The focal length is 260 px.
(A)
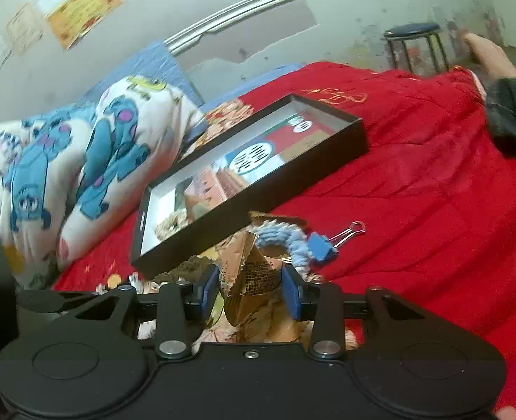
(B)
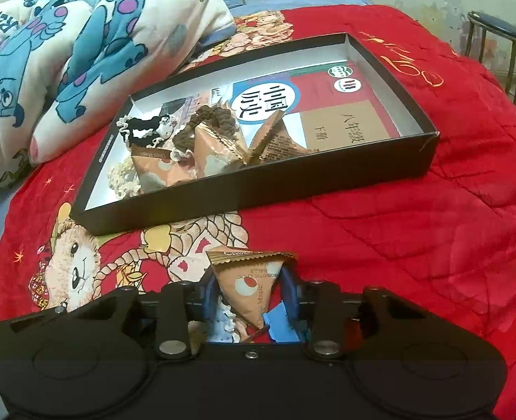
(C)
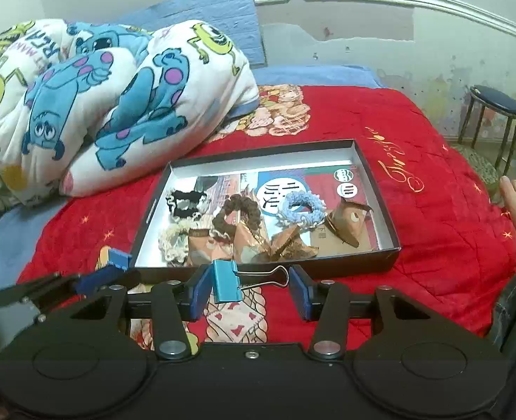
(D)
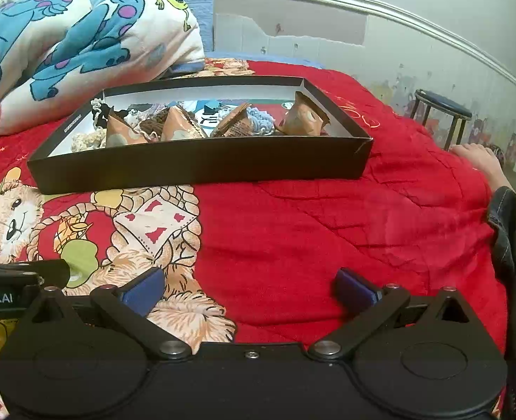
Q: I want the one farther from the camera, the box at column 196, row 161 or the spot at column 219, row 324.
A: The box at column 196, row 161
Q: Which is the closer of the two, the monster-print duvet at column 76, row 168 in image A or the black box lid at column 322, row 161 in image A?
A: The black box lid
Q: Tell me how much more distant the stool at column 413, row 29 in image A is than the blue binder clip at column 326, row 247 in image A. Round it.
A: Roughly 61 centimeters
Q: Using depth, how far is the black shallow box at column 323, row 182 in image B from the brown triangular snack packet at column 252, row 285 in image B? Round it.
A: Roughly 9 centimeters
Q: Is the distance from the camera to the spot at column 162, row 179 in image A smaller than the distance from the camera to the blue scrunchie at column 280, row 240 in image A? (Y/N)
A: N
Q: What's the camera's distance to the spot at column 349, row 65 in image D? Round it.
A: Roughly 109 centimeters
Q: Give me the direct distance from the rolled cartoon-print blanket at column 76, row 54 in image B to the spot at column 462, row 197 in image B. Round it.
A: Roughly 54 centimeters
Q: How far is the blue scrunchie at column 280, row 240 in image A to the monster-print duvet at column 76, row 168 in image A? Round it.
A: Roughly 50 centimeters
